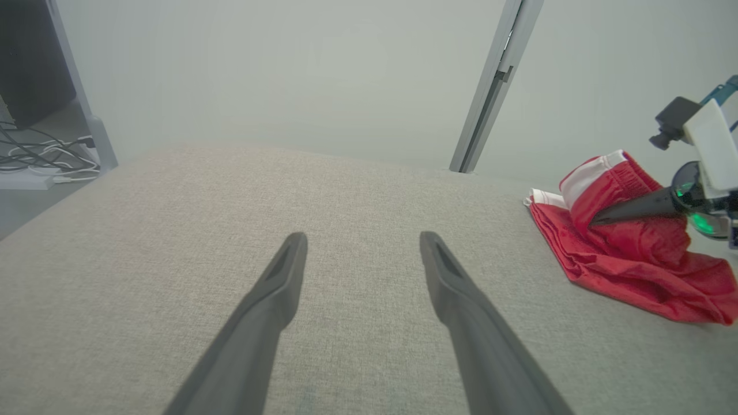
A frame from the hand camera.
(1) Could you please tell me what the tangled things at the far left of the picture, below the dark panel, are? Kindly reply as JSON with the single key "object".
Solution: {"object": "cables"}
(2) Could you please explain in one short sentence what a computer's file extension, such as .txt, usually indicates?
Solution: It usually indicates the type or format of the file.
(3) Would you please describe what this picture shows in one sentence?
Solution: A robotic gripper on the right is touching a crumpled red and white cloth on a grey surface, with two grey gripper fingers in the foreground and a pale wall or partition behind.
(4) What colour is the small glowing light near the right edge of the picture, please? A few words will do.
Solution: Bright green
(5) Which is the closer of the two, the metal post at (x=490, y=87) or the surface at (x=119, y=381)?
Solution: Looks like the surface at (x=119, y=381).
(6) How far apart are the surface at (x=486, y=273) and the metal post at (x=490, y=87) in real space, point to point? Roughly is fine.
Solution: 575 millimeters or so.
